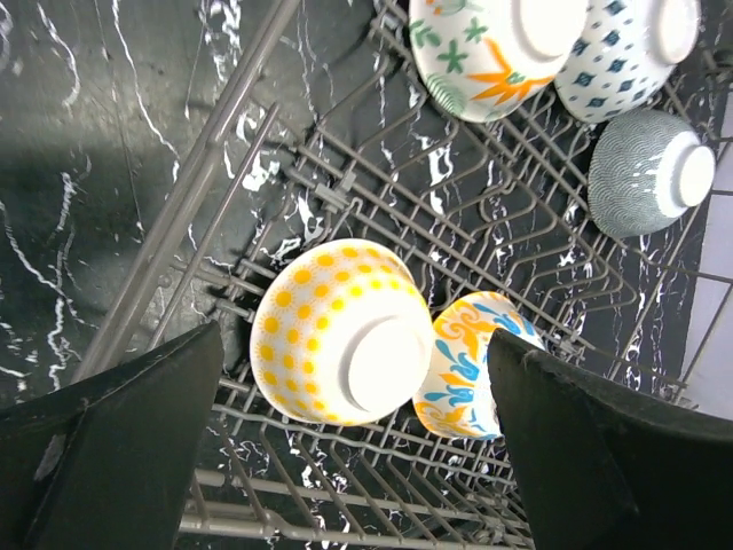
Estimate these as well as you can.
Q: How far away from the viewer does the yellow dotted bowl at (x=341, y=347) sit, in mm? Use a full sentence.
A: Along the camera's viewing axis, the yellow dotted bowl at (x=341, y=347) is 230 millimeters out.
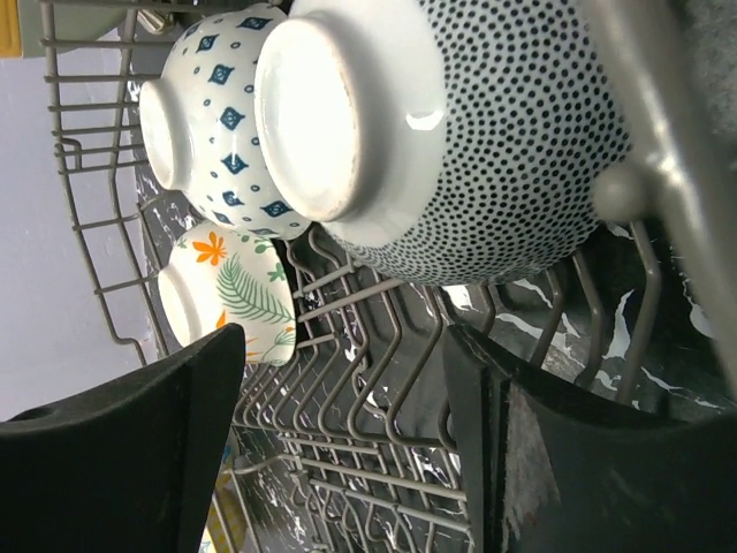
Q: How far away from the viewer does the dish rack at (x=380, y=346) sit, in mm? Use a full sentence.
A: Along the camera's viewing axis, the dish rack at (x=380, y=346) is 236 millimeters out.
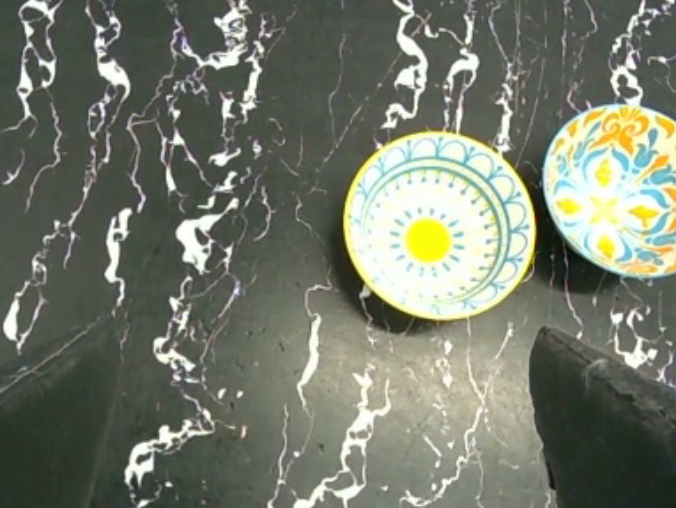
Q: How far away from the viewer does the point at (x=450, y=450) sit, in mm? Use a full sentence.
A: Along the camera's viewing axis, the point at (x=450, y=450) is 458 millimeters out.
